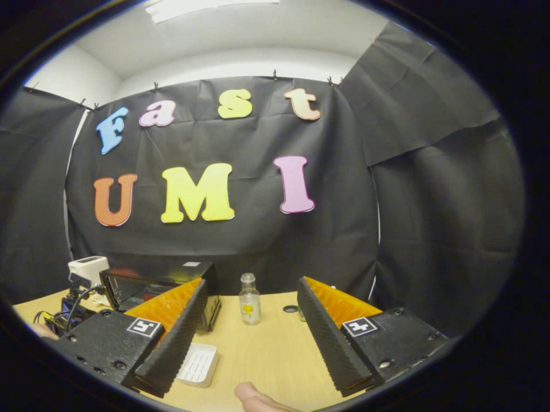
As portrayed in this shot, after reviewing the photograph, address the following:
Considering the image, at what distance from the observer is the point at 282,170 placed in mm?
845

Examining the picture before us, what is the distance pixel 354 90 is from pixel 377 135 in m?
0.380

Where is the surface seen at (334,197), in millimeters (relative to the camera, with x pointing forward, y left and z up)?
(857, -288, 46)

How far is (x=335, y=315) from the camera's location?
0.089 meters

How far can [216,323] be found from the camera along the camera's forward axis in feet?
1.493

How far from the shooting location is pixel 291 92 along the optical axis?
0.911 metres

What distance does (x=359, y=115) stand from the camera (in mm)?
837

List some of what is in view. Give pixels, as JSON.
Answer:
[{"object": "oven", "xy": [156, 285]}]

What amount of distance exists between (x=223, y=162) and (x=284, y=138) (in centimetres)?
33.7

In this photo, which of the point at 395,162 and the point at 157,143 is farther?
the point at 157,143

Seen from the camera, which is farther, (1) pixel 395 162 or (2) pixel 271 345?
(1) pixel 395 162

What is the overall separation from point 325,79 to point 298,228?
118.0cm

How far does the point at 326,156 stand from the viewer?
0.875 m

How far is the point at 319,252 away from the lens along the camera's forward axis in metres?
0.819

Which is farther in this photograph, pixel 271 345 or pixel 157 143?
pixel 157 143

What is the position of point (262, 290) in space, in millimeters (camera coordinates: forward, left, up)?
(776, 49, -452)

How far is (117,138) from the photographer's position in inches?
27.81

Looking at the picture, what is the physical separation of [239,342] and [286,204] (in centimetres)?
64.8
